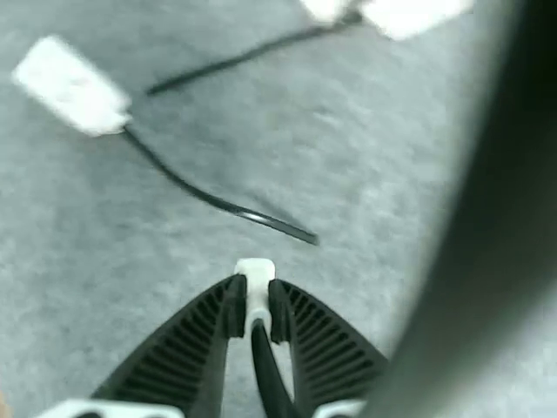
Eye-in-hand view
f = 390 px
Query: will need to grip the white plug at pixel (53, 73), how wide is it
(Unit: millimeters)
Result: 33mm
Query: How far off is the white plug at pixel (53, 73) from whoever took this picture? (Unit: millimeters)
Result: 214mm
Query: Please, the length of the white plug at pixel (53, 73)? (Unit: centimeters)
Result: 6.6cm
